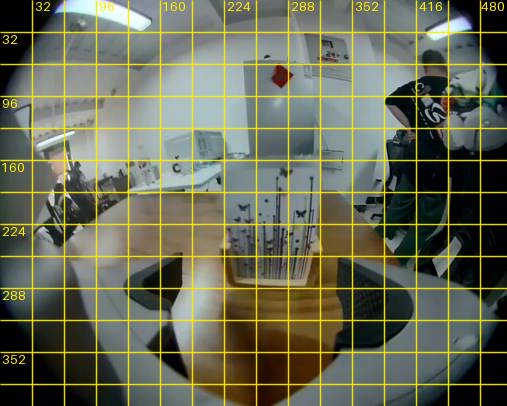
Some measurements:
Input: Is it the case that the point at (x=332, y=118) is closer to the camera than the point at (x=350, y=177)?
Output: yes
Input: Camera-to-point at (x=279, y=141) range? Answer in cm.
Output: 85.8
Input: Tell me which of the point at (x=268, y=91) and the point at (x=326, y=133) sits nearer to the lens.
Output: point at (x=268, y=91)
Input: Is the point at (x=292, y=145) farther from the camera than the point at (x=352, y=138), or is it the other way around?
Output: point at (x=352, y=138)
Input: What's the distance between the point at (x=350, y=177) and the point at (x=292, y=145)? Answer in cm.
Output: 100.8
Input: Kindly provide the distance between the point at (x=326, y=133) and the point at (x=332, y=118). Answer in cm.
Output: 19.3
